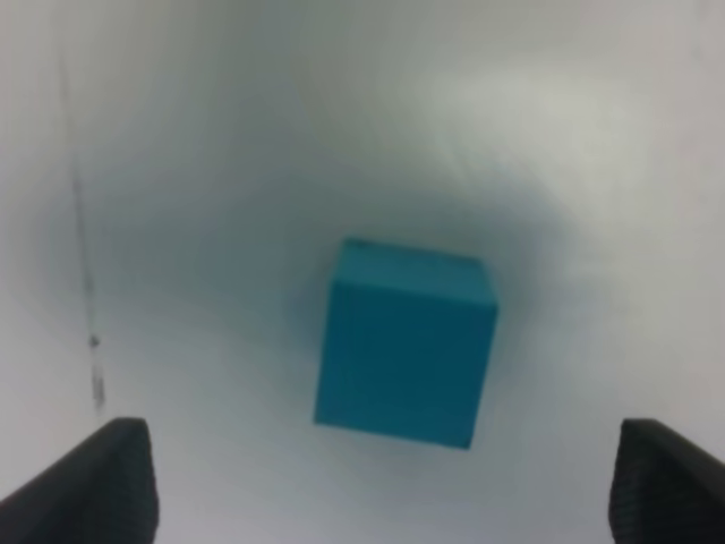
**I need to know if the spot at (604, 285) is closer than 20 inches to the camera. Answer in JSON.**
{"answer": true}

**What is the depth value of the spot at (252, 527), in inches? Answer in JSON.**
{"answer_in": 10.3}

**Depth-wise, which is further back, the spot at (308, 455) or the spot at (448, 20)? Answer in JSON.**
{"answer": "spot at (308, 455)"}

